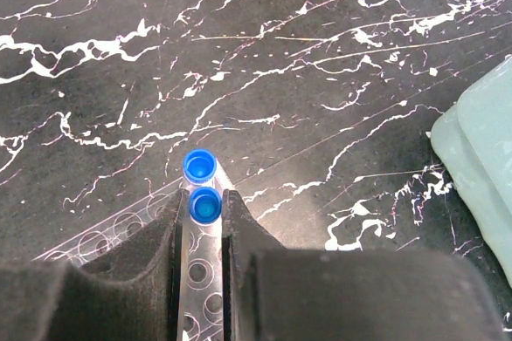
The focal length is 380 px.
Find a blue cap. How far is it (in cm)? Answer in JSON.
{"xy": [205, 201], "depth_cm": 14.1}
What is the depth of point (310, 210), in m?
0.232
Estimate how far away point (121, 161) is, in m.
0.231
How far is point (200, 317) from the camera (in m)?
0.210
